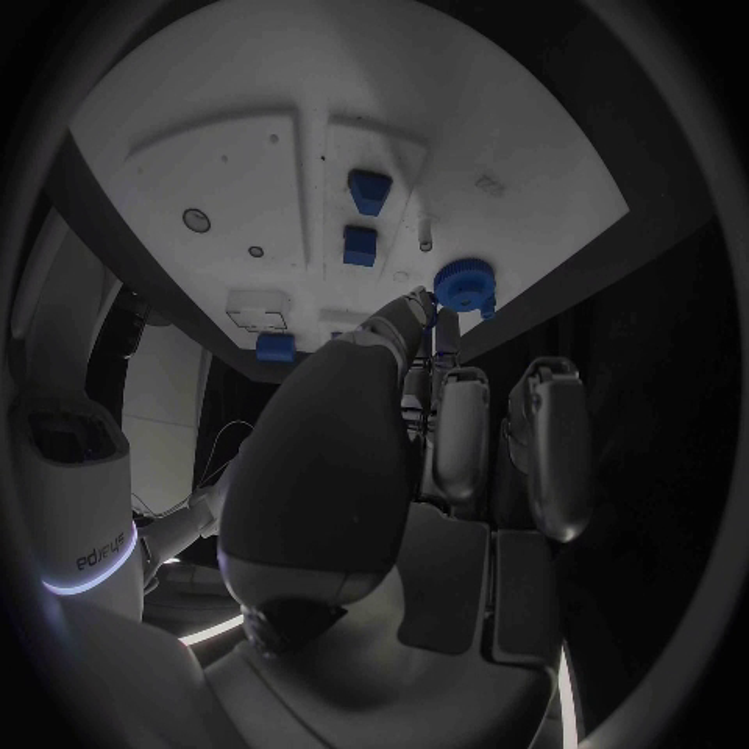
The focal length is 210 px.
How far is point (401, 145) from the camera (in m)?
0.08
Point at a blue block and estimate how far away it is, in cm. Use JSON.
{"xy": [370, 191], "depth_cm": 9.5}
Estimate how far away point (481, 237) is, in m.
0.14
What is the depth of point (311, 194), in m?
0.11
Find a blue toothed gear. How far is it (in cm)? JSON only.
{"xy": [461, 284], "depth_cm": 17.7}
